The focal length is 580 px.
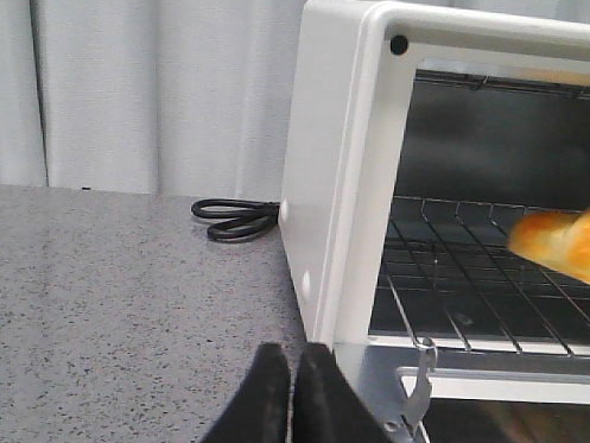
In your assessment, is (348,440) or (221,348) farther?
(221,348)

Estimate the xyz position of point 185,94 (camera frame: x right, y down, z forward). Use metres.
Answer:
(-0.108, -0.126, 0.582)

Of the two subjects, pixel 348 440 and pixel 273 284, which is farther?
pixel 273 284

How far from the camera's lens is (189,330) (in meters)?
0.37

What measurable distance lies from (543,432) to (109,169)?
449 mm

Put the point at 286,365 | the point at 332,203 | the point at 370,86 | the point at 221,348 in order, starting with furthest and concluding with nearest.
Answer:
the point at 221,348 → the point at 332,203 → the point at 370,86 → the point at 286,365

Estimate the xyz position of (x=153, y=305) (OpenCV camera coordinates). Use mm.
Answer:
(-95, 57, 395)

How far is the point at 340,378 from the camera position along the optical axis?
9.6 centimetres

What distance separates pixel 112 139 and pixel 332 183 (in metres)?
0.36

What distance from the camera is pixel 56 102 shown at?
554 mm

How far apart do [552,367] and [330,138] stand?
0.513 feet

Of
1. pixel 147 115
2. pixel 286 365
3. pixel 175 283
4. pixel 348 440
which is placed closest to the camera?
pixel 348 440

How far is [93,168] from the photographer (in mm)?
583

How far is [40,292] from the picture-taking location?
39.6 centimetres

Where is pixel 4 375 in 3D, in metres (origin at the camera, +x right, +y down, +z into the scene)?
(-0.153, 0.081, 0.312)

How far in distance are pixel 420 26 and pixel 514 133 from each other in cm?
28.2

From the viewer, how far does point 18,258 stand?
0.44 m

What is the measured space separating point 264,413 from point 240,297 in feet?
1.10

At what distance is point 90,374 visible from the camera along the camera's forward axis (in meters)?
0.32

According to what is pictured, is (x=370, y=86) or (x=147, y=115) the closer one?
(x=370, y=86)

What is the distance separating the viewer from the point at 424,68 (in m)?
0.27

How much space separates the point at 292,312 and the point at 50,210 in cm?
26.2

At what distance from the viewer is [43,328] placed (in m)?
0.36
